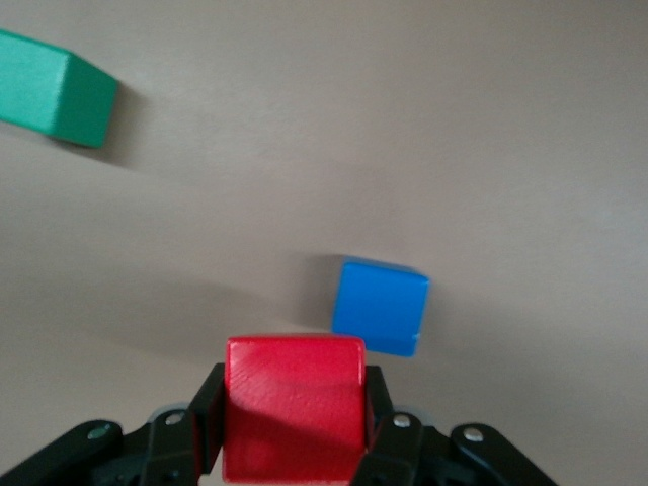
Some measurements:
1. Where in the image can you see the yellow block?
Yellow block not found.
2. Point to a blue block.
x=380, y=307
